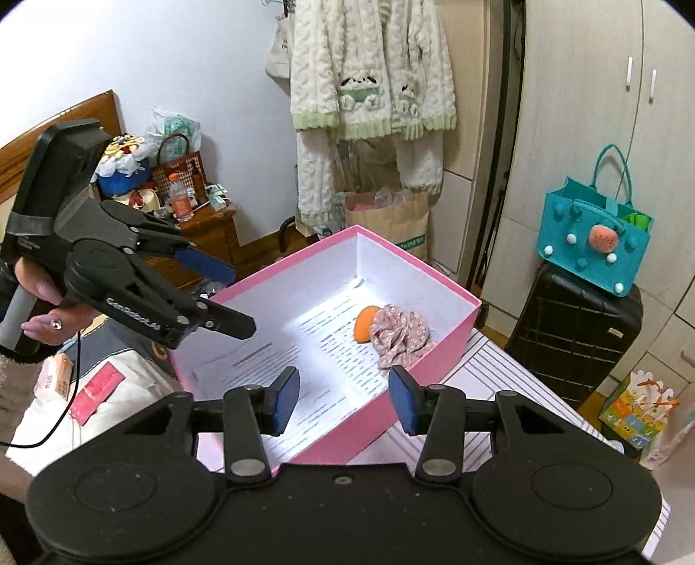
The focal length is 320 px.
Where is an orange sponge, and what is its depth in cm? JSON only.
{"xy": [365, 330], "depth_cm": 40.9}
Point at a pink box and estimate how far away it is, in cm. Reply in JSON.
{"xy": [348, 434], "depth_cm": 26.0}
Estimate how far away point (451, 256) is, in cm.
135.6
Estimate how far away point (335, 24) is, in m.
0.614
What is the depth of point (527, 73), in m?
0.630
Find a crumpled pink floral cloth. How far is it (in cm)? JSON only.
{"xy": [400, 335], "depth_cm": 37.2}
